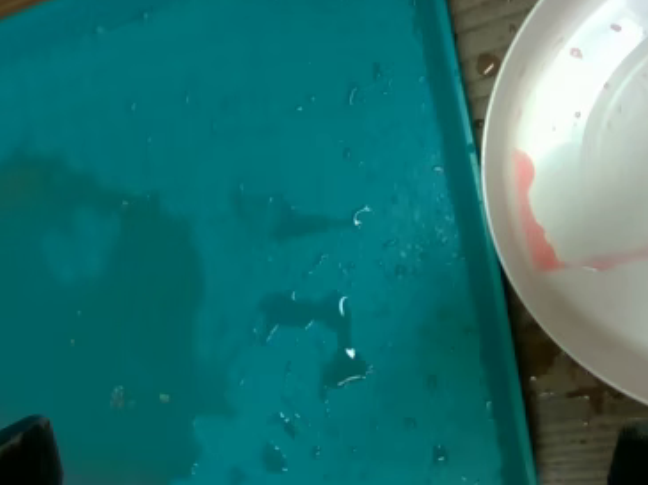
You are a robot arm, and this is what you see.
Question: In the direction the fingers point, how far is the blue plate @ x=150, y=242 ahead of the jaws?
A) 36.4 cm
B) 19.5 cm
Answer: B

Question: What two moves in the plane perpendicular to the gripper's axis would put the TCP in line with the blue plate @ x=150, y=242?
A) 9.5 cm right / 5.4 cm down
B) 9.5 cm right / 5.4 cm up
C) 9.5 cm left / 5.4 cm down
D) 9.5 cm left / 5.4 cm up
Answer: C

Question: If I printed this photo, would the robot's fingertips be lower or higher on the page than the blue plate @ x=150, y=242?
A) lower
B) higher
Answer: A

